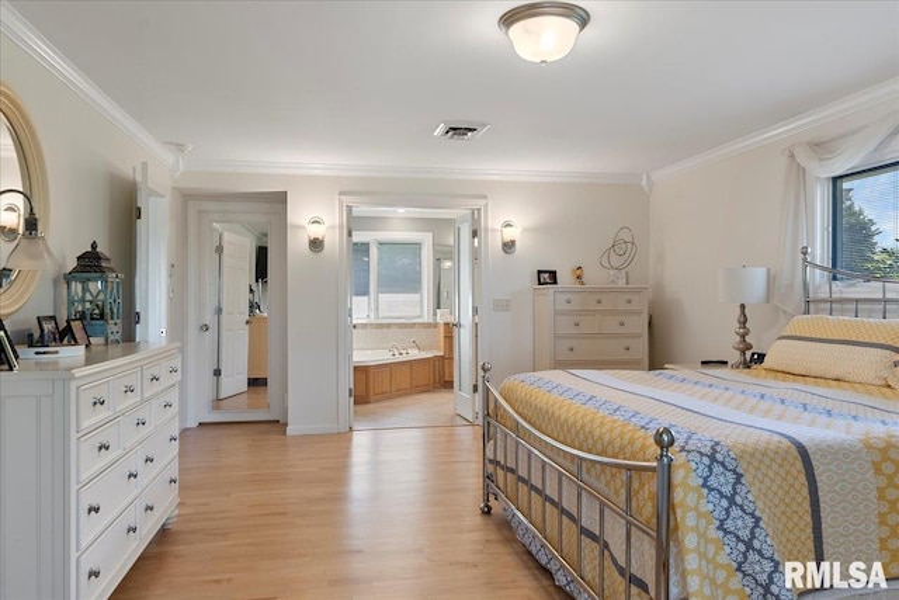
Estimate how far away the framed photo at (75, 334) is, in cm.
285.9
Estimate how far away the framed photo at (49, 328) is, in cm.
272.1
